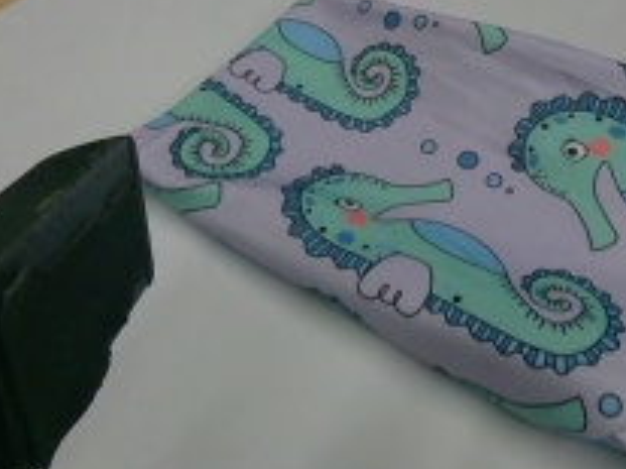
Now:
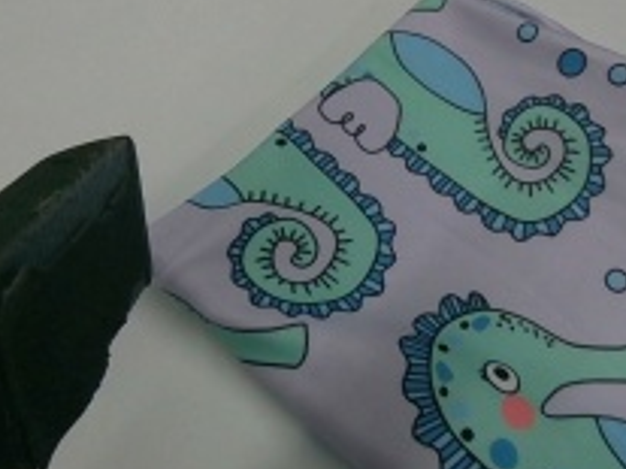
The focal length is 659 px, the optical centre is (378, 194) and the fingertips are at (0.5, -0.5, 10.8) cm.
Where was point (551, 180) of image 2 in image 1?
[385, 94]
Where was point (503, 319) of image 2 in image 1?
[354, 177]
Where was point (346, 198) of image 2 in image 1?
[248, 118]
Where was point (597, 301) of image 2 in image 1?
[414, 159]
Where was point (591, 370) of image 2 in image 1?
[409, 197]
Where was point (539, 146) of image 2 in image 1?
[376, 75]
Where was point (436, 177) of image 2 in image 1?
[309, 101]
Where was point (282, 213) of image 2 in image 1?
[205, 126]
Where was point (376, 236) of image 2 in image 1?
[269, 138]
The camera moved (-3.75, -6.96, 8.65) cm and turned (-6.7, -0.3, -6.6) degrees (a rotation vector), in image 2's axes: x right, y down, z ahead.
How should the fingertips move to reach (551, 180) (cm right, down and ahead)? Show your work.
Match in image 1: (385, 94)
Lens distortion: small
Without the rotation = (385, 94) rotated by (6.7, 0.3, 6.6) degrees = (405, 15)
Parallax in y = 15 - 180 = -165 px
Pixels from centre = 15 - 194 = -179 px
Depth = (focal length * move down - pixels from centre * move ahead) / parallax = (659 * (-6.96) - (-179) * 8.65) / (-165) = (-4586.64 - (-1548.35)) / (-165) = -3038.29 / (-165) = 18.4 cm
Right of the camera = (x - centre x) * depth / focal length = (551 - 378) * 18.4 / 659 = 4.8 cm
Down from the camera = (y - centre y) * depth / focal length = (180 - 194) * 18.4 / 659 = -0.4 cm
From the fingertips = (right, down, depth) - fingertips = (4.8, -0.4, 18.4) - (0.5, -0.5, 10.8) = (4.3, 0.1, 7.6) cm
Is that point where the fingertips would close? no
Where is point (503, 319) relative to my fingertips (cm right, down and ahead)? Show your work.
Match in image 1: (354, 177)
Lens distortion: small
Without the rotation = (354, 177) rotated by (6.7, 0.3, 6.6) degrees = (364, 97)
Parallax in y = 97 - 319 = -222 px
Pixels from centre = 97 - 194 = -97 px
Depth = (focal length * move down - pixels from centre * move ahead) / parallax = (659 * (-6.96) - (-97) * 8.65) / (-222) = (-4586.64 - (-839.05)) / (-222) = -3747.59 / (-222) = 16.9 cm
Right of the camera = (x - centre x) * depth / focal length = (503 - 378) * 16.9 / 659 = 3.2 cm
Down from the camera = (y - centre y) * depth / focal length = (319 - 194) * 16.9 / 659 = 3.2 cm
From the fingertips = (right, down, depth) - fingertips = (3.2, 3.2, 16.9) - (0.5, -0.5, 10.8) = (2.7, 3.7, 6.1) cm
Is that point where the fingertips would close? no
